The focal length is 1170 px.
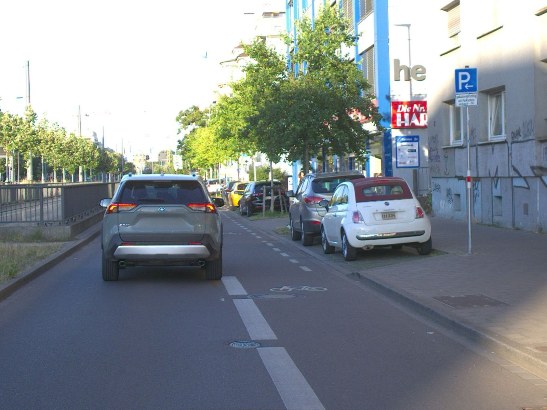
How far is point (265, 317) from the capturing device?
519 inches

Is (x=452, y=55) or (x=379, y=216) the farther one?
(x=452, y=55)

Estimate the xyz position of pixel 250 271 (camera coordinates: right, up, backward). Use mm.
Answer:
(-401, -1120, -19891)

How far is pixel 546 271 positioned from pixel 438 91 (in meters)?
20.4

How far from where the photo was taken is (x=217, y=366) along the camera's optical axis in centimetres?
978

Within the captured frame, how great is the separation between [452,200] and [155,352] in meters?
25.8

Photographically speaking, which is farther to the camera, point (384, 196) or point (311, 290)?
point (384, 196)

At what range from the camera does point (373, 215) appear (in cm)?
2135

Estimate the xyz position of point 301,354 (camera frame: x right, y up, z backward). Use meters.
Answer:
(0.25, -1.32, -10.42)

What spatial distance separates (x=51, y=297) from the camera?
50.6ft

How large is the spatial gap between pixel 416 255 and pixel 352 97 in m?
12.5

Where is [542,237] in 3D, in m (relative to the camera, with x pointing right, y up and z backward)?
(5.44, -0.65, -23.79)

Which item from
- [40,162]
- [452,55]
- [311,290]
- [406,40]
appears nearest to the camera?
[311,290]

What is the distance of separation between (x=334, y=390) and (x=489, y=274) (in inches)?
335

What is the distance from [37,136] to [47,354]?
69666 mm

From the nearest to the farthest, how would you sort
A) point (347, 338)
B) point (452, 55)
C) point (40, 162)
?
point (347, 338), point (452, 55), point (40, 162)

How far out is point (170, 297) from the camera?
15486 mm

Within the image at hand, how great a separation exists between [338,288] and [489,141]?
15038 millimetres

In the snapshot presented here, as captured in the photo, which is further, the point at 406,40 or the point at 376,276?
the point at 406,40

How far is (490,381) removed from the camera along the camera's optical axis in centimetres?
892

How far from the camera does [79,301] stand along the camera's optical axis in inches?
590

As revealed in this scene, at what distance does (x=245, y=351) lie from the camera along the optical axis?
10.5 m

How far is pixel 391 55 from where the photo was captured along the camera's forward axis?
44083 millimetres
